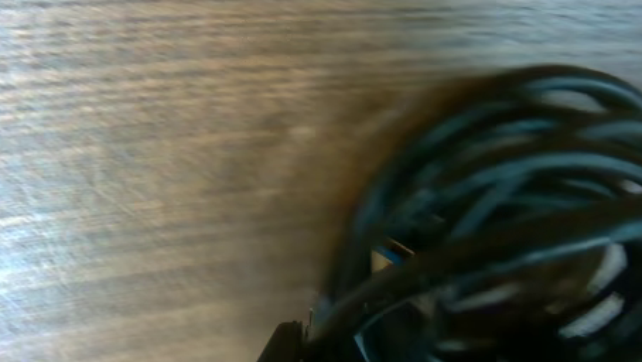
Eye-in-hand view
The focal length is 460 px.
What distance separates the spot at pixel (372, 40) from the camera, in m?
0.097

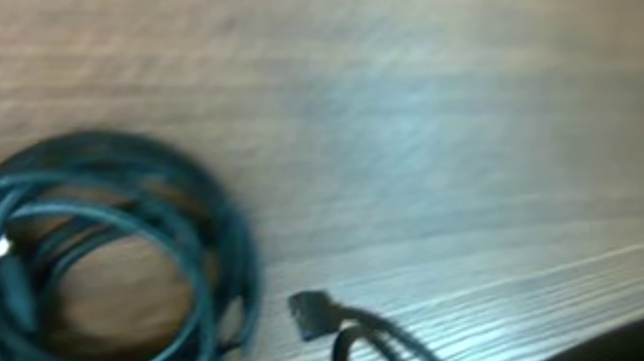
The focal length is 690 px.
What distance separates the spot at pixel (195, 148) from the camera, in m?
0.285

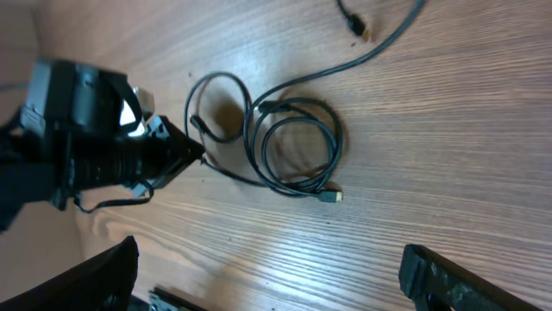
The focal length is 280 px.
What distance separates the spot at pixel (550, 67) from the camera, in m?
0.222

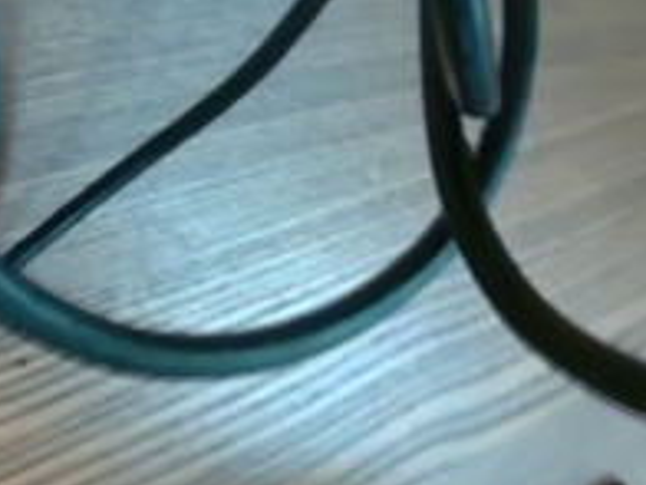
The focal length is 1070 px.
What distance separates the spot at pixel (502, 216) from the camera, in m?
0.415

